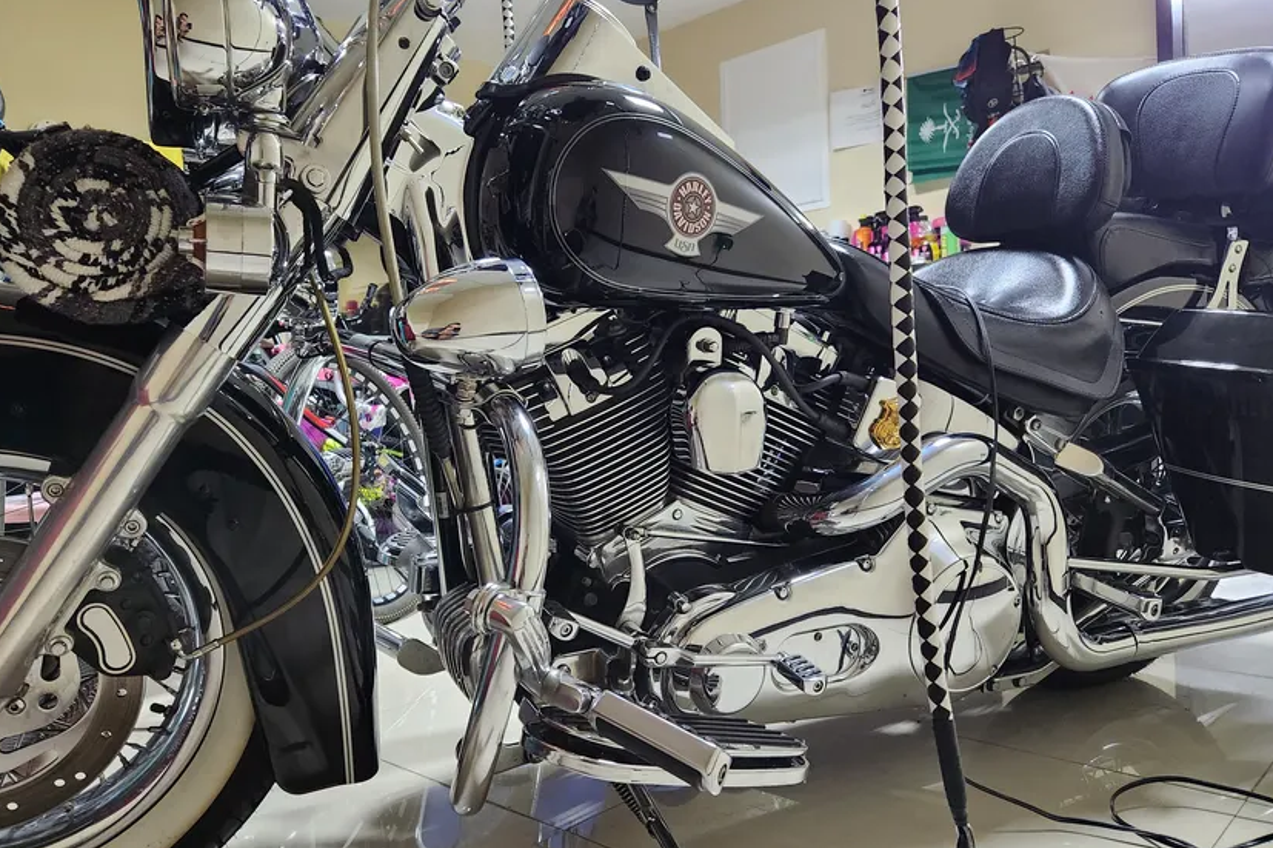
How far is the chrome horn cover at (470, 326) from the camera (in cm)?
93.5
